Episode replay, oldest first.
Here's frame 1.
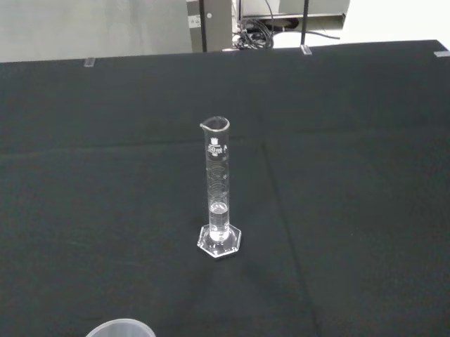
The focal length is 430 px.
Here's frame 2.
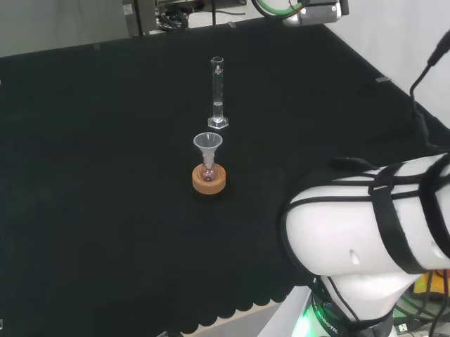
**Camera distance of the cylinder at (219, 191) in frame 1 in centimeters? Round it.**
51 cm.

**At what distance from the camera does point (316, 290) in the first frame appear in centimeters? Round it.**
53 cm.

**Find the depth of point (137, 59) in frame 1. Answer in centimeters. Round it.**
99 cm.

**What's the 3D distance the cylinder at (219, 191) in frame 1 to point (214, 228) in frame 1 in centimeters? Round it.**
7 cm.

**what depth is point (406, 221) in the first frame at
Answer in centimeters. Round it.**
62 cm.

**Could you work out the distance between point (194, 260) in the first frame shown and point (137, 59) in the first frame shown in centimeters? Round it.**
59 cm.

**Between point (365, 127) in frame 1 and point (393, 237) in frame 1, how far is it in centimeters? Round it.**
26 cm.

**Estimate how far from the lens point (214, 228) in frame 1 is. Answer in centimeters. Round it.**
56 cm.

